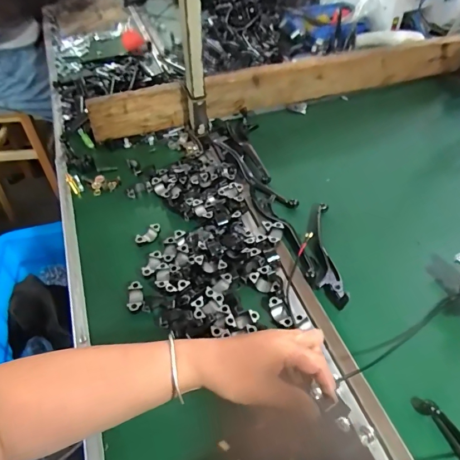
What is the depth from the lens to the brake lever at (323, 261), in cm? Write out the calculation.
Edges: (314, 204), (339, 310)
Physical size across the line of sight ~ 15.6 cm
Size in the image = sqrt((339 - 314)**2 + (310 - 204)**2) = 109 px
Focal length ~ 380 px
Depth = focal length * physical size / size in the image = 380 * 15.6 / 109 = 54.4 cm
